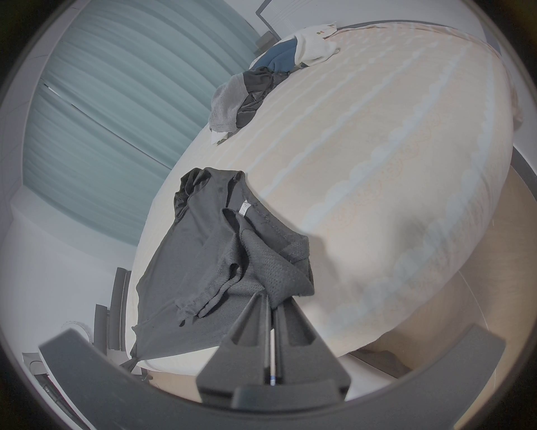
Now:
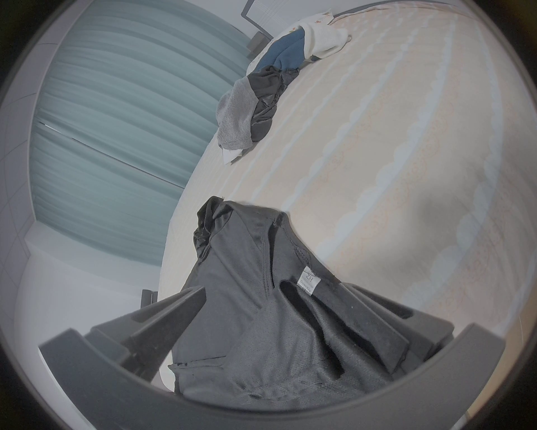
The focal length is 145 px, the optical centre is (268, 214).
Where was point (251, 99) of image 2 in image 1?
[242, 93]
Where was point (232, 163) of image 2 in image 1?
[217, 144]
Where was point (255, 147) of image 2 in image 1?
[238, 132]
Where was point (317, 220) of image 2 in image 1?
[261, 174]
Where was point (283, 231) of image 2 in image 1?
[239, 184]
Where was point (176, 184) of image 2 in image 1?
[165, 165]
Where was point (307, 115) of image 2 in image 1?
[279, 109]
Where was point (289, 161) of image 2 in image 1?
[256, 140]
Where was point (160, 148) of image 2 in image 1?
[155, 127]
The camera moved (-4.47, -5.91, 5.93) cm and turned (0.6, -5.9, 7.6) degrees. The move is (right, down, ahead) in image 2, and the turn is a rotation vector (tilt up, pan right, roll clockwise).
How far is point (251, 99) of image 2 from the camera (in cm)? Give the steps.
Same point in image 1: (242, 93)
Lens distortion: too large to triangulate
Depth by eye ≈ 29.5 cm
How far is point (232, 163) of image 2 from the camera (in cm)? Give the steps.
Same point in image 1: (217, 144)
Lens distortion: too large to triangulate
Depth by eye ≈ 39.3 cm
